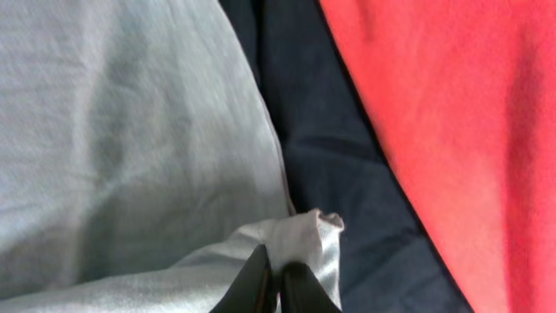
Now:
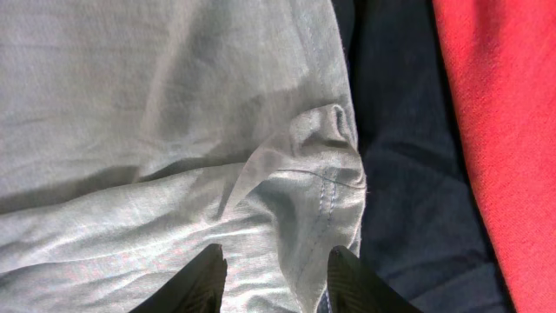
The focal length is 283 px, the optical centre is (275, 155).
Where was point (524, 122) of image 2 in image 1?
[418, 99]
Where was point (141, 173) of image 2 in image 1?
[78, 210]
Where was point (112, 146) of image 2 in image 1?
[44, 188]
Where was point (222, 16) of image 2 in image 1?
[136, 43]
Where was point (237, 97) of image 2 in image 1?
[164, 119]
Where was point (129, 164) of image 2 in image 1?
[65, 204]
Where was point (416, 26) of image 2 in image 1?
[309, 26]
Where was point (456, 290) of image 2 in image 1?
[397, 269]
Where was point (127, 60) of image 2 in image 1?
[46, 99]
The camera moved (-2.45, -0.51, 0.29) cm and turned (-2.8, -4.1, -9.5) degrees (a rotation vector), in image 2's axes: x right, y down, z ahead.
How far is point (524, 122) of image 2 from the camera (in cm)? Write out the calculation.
Match in image 1: (418, 99)
Lens distortion: small
Without the rotation = (418, 99) rotated by (2.8, 4.1, 9.5) degrees = (455, 109)
Parallax in x = 455 - 524 = -69 px
Pixels from centre = 455 - 275 = 180 px
Depth = (focal length * move right - pixels from centre * move ahead) / parallax = (283 * (-2.45) - 180 * 0.29) / (-69) = (-693.35 - 52.2) / (-69) = -745.55 / (-69) = 10.8 cm
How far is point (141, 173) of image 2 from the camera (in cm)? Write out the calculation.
Match in image 1: (78, 210)
Lens distortion: small
Without the rotation = (78, 210) rotated by (2.8, 4.1, 9.5) degrees = (103, 164)
Parallax in x = 103 - 141 = -38 px
Pixels from centre = 103 - 275 = -172 px
Depth = (focal length * move right - pixels from centre * move ahead) / parallax = (283 * (-2.45) - (-172) * 0.29) / (-38) = (-693.35 - (-49.88)) / (-38) = -643.47 / (-38) = 16.9 cm
